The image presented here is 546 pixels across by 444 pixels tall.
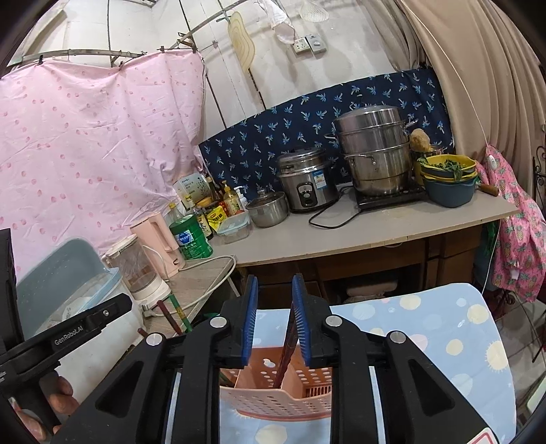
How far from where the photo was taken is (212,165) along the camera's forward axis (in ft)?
4.106

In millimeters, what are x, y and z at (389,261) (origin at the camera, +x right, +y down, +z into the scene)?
(409, 112, 669)

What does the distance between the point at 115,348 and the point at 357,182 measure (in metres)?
0.943

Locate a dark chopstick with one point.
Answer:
(287, 340)

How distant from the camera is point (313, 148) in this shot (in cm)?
86.3

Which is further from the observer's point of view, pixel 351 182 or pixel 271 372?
pixel 351 182

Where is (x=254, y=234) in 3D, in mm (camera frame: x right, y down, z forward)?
(-84, 20, 904)

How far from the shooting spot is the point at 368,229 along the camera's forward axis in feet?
2.063

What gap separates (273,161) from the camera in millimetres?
1139

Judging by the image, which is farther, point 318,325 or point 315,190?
point 315,190

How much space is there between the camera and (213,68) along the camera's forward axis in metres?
1.023

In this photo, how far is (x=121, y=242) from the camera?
545 millimetres

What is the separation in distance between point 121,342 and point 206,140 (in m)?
1.152

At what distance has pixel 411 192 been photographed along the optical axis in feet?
2.147

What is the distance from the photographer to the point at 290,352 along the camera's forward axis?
0.616 feet

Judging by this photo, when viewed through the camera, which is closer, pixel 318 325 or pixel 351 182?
pixel 318 325

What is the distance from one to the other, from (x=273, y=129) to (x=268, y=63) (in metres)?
0.440

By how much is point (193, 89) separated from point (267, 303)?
4.184 feet
